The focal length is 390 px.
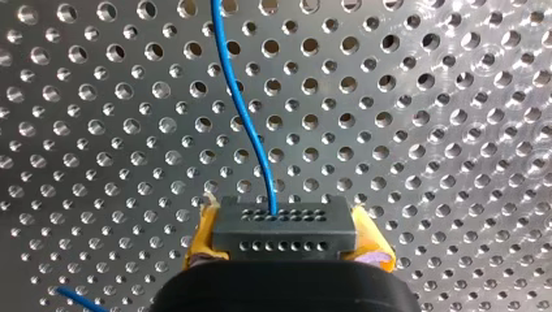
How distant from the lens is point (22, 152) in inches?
9.01

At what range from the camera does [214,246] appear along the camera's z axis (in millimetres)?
116

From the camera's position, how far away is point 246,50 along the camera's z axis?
0.660 ft

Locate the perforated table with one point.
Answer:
(423, 130)

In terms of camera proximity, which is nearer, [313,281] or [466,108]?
[313,281]

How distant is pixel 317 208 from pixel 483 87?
13.9cm

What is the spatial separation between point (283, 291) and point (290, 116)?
0.150 meters

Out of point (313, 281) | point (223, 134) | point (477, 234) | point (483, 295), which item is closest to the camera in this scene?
point (313, 281)

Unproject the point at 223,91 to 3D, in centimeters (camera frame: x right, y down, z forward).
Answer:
(-2.9, -4.1, 21.1)

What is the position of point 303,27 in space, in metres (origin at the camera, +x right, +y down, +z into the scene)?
(0.013, -0.069, 0.196)

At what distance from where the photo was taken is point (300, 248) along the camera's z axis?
11.4 centimetres

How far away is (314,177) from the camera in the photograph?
23.3cm

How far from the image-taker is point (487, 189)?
9.24 inches

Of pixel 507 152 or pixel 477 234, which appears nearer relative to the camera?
pixel 507 152

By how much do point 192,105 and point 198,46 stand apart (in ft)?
0.104

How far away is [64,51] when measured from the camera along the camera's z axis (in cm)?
20.3

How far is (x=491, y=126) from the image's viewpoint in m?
0.217

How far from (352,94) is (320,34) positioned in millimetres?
36
